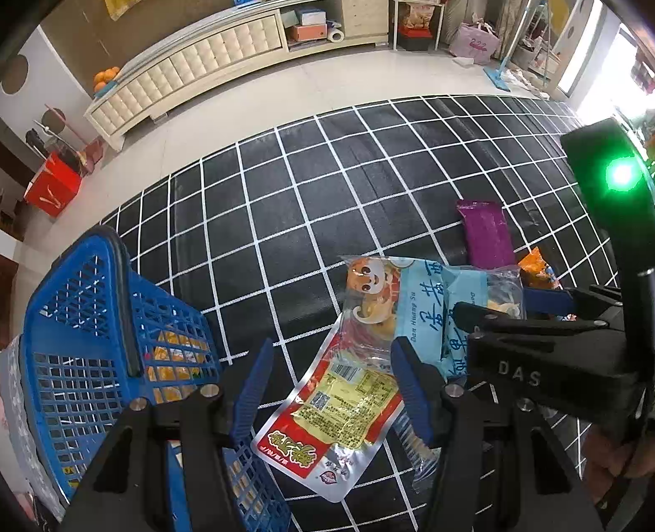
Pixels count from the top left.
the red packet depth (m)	0.171
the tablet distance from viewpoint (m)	No tablet in view.
